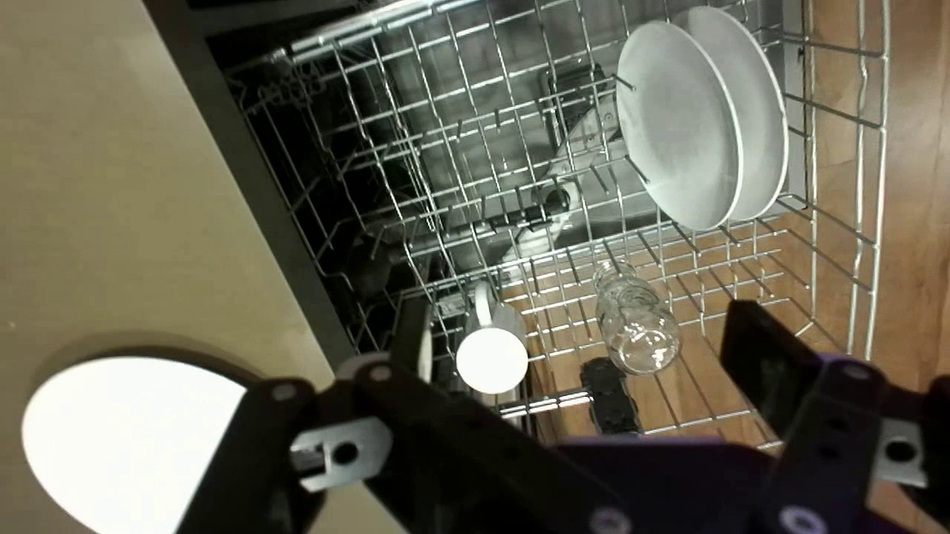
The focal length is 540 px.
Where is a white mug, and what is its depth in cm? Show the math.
Position in the image: (493, 353)
Endpoints: (465, 332), (525, 349)
Apparent size = √((525 - 465)² + (349 - 332)²) = 62 px
Real size ≈ 7.1 cm
Depth = focal length × real size / apparent size = 540 × 7.1 / 62 = 61.8 cm
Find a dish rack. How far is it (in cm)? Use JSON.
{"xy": [413, 108], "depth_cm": 57.6}
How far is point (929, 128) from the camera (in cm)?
115.0
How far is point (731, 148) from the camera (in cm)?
44.6
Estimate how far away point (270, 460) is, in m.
0.089
